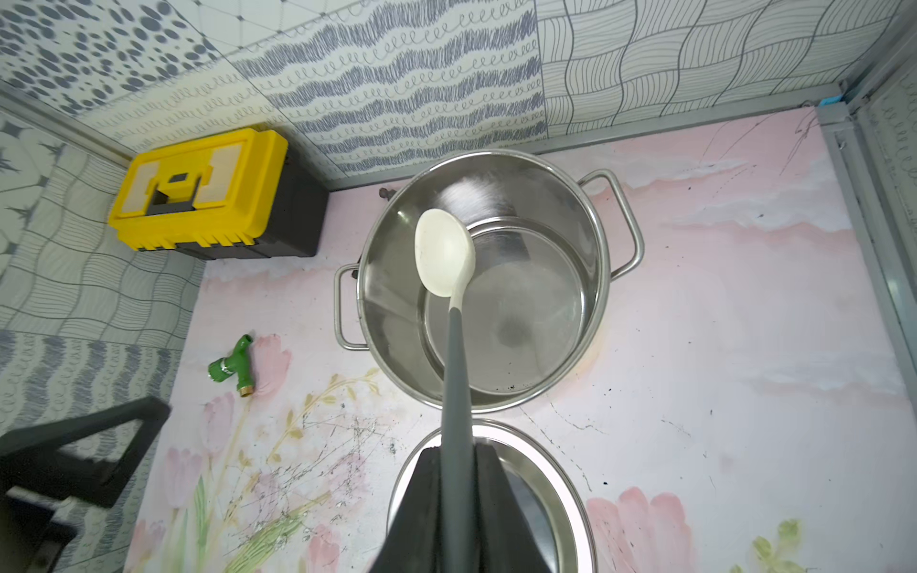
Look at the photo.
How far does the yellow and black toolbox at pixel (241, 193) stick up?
around 0.181 m
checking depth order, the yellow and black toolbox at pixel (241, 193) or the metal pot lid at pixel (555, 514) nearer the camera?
the metal pot lid
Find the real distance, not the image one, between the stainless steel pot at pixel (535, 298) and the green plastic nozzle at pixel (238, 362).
around 0.545 m
